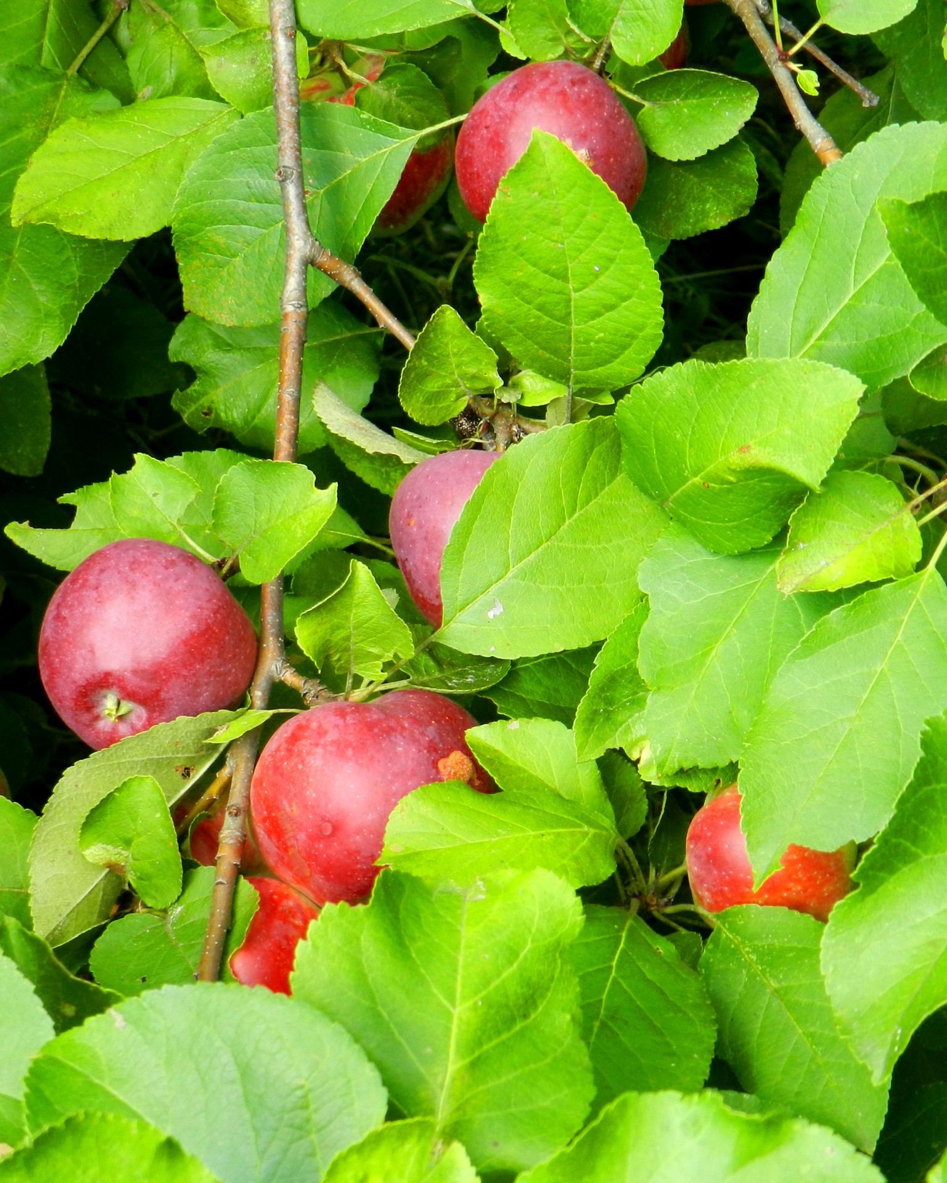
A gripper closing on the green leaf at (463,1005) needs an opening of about 7 cm.
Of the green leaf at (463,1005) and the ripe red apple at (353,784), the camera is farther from the ripe red apple.
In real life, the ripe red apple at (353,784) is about 7 cm long.
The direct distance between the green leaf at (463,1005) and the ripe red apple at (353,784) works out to 9 cm.
